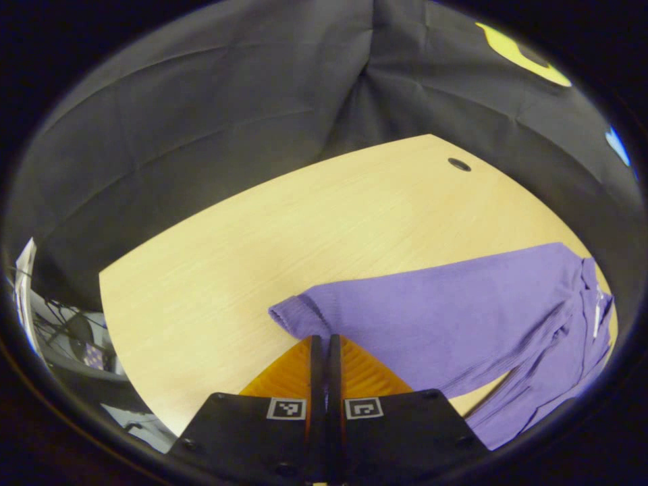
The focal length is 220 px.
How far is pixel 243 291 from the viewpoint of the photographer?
179 mm

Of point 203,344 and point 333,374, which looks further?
point 203,344

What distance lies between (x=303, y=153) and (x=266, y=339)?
0.847m

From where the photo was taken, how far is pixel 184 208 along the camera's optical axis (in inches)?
25.68

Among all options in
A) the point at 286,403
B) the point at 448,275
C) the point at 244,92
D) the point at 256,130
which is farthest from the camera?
the point at 256,130

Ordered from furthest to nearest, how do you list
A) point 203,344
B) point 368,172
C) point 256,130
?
1. point 256,130
2. point 368,172
3. point 203,344

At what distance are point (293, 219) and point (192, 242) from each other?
0.403ft

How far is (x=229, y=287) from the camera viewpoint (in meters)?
0.181

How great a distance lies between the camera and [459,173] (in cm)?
36.5

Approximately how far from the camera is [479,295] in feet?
0.587

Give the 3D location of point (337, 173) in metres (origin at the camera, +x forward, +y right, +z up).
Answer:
(0.319, 0.021, 0.123)

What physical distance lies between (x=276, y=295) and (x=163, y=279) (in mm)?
128

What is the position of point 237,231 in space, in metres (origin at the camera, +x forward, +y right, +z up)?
(0.228, -0.097, 0.015)

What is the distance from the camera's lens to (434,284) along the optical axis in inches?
7.45

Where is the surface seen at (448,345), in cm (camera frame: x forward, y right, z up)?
(14.5, 10.8, -10.1)

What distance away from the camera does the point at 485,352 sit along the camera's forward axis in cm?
13.4

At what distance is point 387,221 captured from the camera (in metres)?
0.251

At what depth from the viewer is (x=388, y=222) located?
0.250 m

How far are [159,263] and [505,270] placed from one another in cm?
41.5

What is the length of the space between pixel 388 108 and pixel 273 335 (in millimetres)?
942

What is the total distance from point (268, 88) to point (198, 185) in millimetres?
462

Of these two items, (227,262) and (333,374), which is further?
(227,262)

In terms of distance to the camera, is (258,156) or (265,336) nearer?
(265,336)
